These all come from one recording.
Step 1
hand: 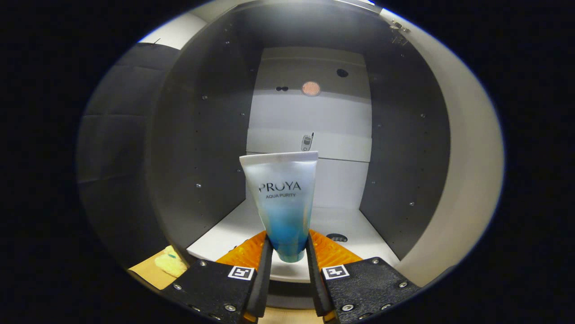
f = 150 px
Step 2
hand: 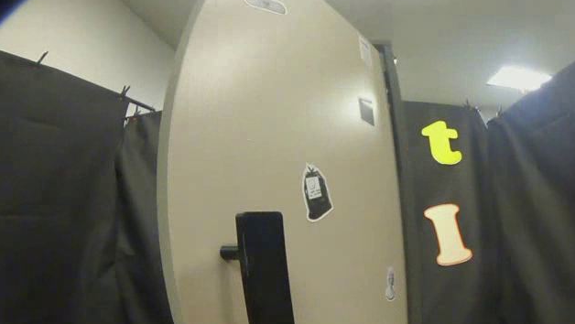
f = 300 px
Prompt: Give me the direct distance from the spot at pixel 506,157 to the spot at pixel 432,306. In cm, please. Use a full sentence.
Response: In the real scene, the spot at pixel 506,157 and the spot at pixel 432,306 are separated by 88.1 cm, point to point.

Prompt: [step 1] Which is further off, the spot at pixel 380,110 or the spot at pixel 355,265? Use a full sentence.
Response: Between the spot at pixel 380,110 and the spot at pixel 355,265, the one lying at greater depth is the spot at pixel 380,110.

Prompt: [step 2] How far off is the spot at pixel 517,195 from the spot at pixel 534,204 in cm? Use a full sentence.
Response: The distance of the spot at pixel 534,204 from the spot at pixel 517,195 is about 11.9 cm.

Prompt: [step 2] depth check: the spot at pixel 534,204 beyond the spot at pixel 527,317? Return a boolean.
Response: true

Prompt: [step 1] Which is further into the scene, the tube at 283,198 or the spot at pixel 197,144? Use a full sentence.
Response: Comparing the tube at 283,198 with the spot at pixel 197,144, the object at greater depth is the spot at pixel 197,144.

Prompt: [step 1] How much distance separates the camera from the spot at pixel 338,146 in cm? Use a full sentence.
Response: Seen from the camera, the spot at pixel 338,146 lies at a depth of 34.3 cm.

